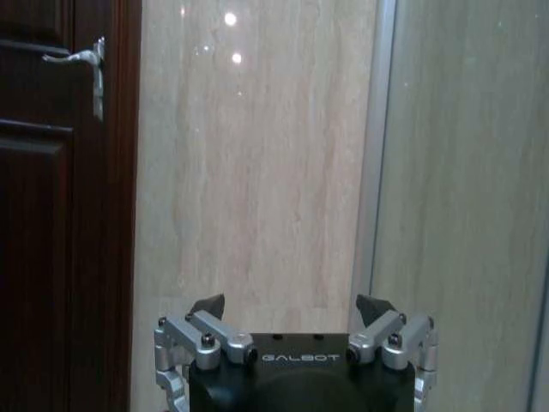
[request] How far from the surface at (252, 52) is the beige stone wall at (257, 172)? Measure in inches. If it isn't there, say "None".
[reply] 7.6 in.
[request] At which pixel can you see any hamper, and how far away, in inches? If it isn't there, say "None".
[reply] None
